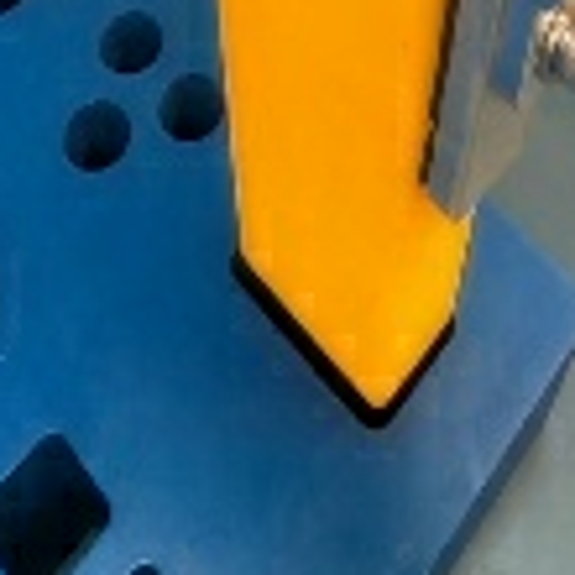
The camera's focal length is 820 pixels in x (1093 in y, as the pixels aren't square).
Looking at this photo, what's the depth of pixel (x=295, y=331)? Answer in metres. The camera is 0.199 metres from pixel (x=295, y=331).
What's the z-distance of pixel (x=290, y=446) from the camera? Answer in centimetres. About 18.8 centimetres from the camera.
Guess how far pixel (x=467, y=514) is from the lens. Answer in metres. It's roughly 0.187 metres from the lens.
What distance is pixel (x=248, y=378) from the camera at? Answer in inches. 7.7 inches.
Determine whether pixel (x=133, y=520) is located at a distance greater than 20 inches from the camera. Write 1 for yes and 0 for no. 0
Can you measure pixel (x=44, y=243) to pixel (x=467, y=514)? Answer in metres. ~0.115 metres
